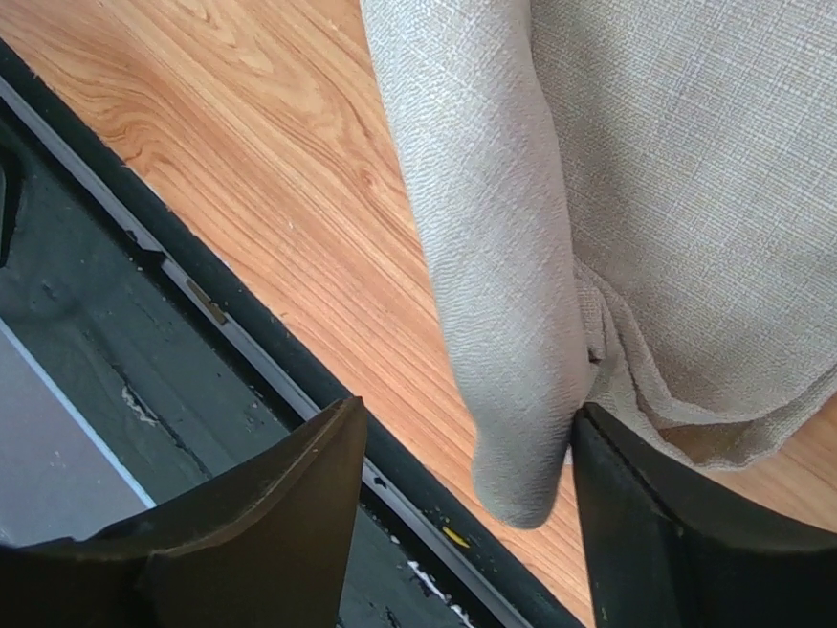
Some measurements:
Distance the end effector must still advance to draw level with the black rail at x=77, y=286 in cm? A rough figure will do.

Around 14 cm

Would you say the black rail at x=77, y=286 is left or right of the gripper?

Left

